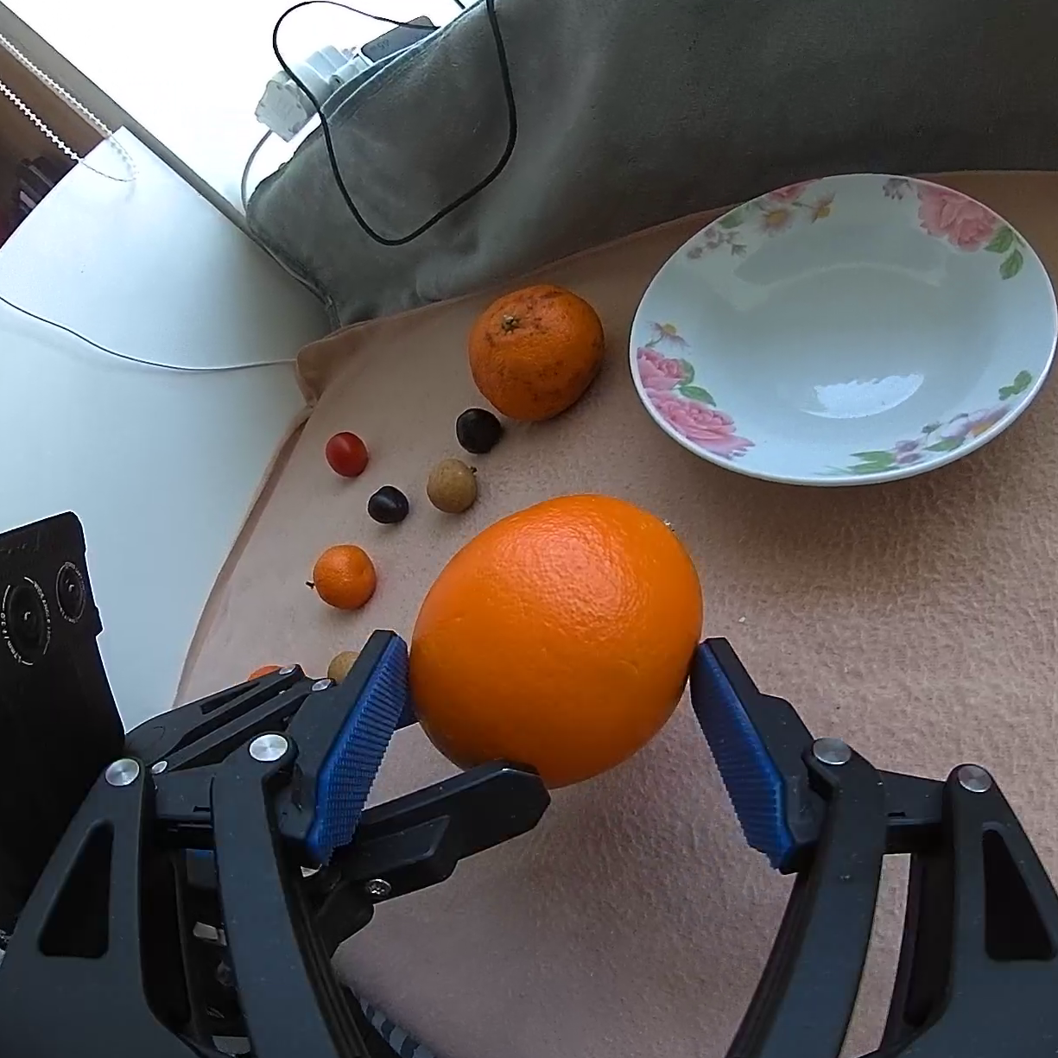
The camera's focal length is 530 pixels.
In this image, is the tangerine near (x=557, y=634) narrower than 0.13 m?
Yep.

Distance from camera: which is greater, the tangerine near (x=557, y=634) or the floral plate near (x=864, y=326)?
floral plate

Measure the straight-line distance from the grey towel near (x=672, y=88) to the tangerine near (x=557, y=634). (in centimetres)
25.1

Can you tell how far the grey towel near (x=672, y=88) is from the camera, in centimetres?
19.1

